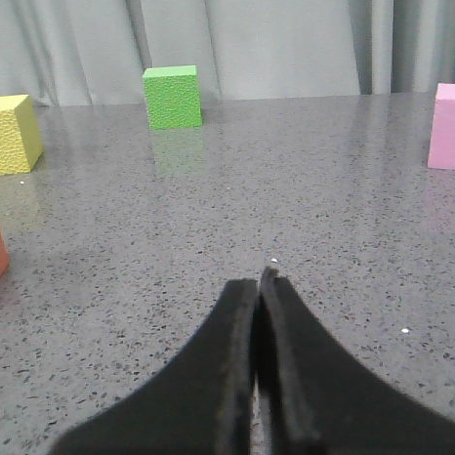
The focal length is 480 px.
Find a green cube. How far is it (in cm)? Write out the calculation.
Position in the image: (172, 88)
Opposite edges: (169, 66), (174, 127)
Size in the image = sqrt((174 - 169)^2 + (127 - 66)^2) = 61 px
True size: about 7.3 cm
Distance from the camera = focal length * true size / size in the image = 480 * 7.3 / 61 = 57.4 cm
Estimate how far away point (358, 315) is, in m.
0.238
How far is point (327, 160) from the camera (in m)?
0.440
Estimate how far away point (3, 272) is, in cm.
29.2
